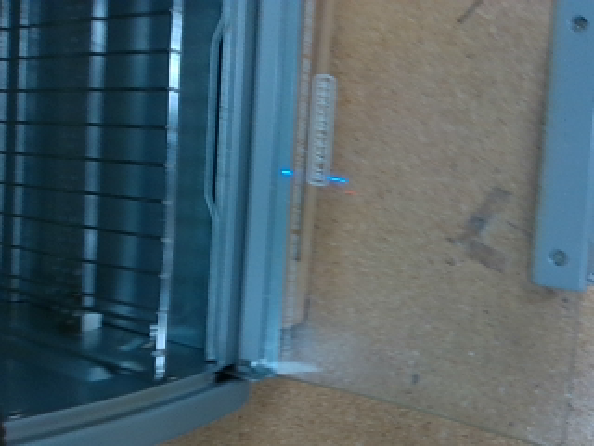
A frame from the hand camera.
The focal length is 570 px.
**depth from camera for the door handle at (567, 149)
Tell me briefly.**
I'd say 25.5 centimetres.

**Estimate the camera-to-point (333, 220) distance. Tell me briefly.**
About 38.0 centimetres.

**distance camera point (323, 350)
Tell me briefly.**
That's 38.5 centimetres.

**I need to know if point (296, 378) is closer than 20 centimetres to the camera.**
no

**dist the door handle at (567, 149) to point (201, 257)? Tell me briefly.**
Around 19.8 centimetres.

